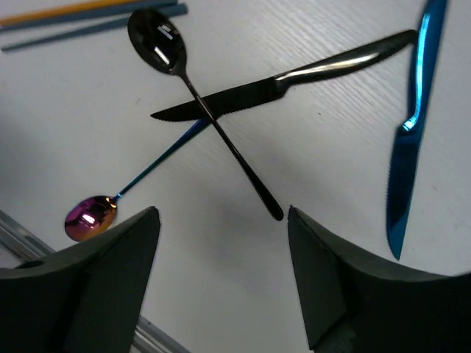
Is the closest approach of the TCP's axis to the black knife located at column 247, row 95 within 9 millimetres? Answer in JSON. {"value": false}
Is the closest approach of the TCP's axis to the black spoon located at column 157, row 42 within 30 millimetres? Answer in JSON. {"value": false}
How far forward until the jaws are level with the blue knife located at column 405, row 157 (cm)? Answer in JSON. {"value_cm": 8.0}
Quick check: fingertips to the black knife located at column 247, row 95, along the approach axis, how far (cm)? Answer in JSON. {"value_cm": 12.6}
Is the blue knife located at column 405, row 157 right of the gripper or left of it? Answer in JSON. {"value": "right"}
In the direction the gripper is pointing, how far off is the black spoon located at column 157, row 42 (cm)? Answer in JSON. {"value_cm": 14.9}
